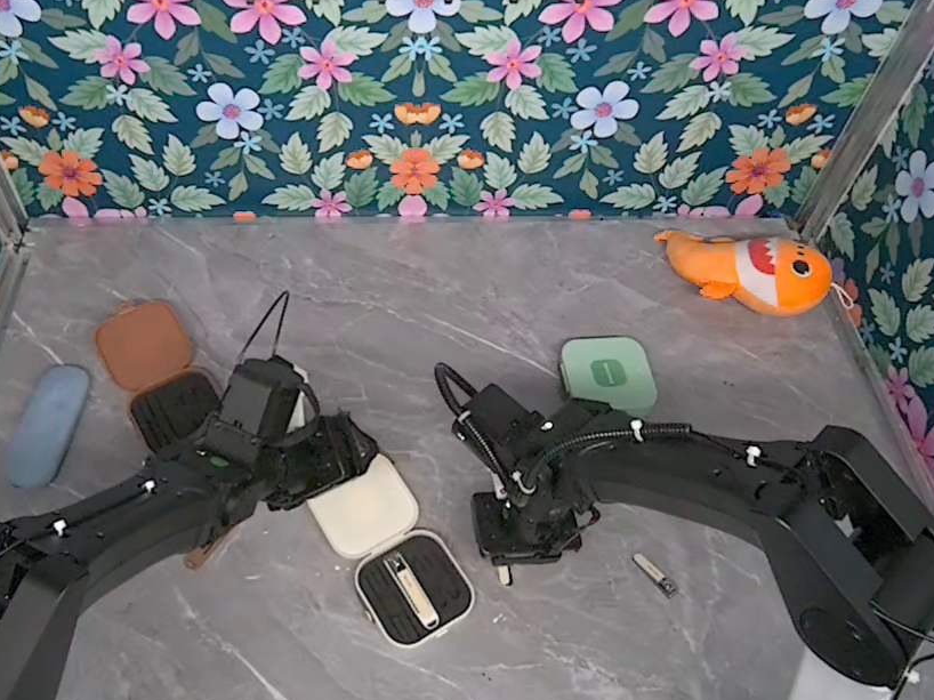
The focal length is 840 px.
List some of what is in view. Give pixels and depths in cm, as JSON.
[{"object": "small silver nail clipper", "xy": [660, 580], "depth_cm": 88.7}, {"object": "orange clownfish plush toy", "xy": [767, 273], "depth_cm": 106.0}, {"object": "brown nail clipper case", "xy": [145, 343], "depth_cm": 107.1}]
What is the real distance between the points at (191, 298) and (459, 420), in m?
0.517
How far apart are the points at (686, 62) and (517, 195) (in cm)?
28.9
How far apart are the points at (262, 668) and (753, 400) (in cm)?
66.9
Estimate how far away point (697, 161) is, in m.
1.189
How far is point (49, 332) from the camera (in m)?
1.107
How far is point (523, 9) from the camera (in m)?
1.010
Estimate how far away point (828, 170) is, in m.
1.180
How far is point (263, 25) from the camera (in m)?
1.021
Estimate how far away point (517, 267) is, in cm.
118.3
